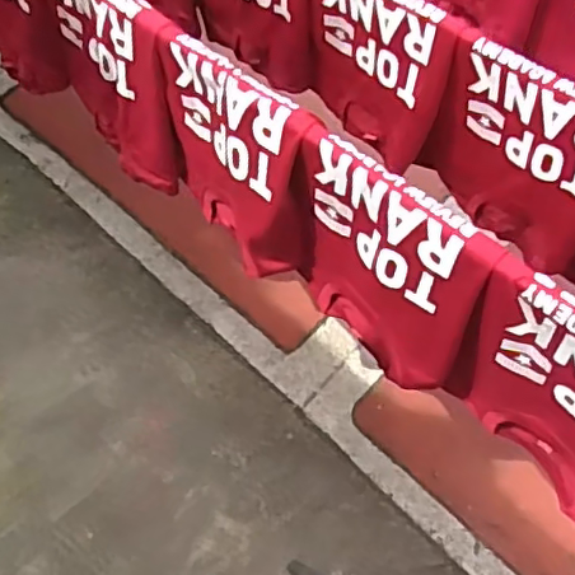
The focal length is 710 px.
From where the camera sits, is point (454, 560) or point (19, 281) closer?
point (454, 560)

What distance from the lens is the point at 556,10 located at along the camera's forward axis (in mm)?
1287

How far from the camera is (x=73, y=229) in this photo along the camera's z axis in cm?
168.0

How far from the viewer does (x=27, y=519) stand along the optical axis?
1402 mm

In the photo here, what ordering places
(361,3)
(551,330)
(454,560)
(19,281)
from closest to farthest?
1. (551,330)
2. (361,3)
3. (454,560)
4. (19,281)

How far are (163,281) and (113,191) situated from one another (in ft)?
0.926

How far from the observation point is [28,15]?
132.9 cm

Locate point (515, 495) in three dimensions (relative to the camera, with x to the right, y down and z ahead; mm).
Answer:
(440, 400, 1352)

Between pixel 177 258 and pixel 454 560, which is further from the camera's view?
pixel 177 258

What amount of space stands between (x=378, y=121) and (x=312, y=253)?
0.311 m

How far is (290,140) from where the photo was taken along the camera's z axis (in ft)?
3.117

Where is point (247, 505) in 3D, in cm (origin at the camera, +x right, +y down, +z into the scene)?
(-7.6, 41.6, 136.7)

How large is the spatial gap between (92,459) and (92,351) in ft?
0.746

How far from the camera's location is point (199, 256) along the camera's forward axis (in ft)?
5.330

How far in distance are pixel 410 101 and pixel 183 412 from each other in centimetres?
75.4

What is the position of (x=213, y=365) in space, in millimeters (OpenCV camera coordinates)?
(-154, 162, 1490)

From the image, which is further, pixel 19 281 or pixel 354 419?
pixel 19 281

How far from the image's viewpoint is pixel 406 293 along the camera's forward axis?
0.944m

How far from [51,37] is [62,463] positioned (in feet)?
2.697

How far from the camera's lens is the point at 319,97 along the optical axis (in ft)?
4.618

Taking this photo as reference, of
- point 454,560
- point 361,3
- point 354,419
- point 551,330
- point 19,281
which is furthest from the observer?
point 19,281

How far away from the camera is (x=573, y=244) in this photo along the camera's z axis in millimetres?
1095

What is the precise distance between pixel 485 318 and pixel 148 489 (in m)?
0.787
